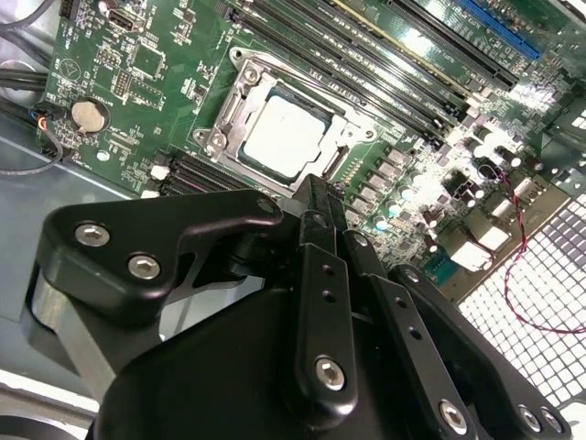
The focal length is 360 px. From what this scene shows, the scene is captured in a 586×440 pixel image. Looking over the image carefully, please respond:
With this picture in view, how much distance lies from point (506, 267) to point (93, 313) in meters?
0.24

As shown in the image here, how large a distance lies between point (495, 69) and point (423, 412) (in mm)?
205

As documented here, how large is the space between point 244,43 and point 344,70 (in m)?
0.06

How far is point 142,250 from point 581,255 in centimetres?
22.3

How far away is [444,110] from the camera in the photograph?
220 millimetres

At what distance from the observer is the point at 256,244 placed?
10.6cm

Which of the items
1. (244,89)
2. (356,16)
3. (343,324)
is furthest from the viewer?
(244,89)

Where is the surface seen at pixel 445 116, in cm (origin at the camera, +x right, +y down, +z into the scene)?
(9.4, -6.2, 22.0)

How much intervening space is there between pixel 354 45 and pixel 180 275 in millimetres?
171

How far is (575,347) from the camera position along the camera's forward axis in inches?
7.00

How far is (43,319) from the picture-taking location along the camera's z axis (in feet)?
0.24

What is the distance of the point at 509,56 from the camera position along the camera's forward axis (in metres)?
0.21

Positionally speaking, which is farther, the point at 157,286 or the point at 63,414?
the point at 63,414

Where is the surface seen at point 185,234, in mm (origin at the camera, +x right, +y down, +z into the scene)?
(-24, 4, 84)

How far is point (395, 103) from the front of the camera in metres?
0.22

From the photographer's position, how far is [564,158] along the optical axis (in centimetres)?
22.3

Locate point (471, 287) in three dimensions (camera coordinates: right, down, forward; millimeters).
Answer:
(126, 49, 252)

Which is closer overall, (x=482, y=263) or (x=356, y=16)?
(x=356, y=16)

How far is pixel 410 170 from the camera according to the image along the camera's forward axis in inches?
9.64

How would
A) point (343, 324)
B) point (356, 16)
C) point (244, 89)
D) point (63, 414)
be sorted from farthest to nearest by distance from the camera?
point (244, 89) → point (356, 16) → point (63, 414) → point (343, 324)

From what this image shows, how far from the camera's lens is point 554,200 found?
0.22m

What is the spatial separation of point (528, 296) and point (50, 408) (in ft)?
0.81
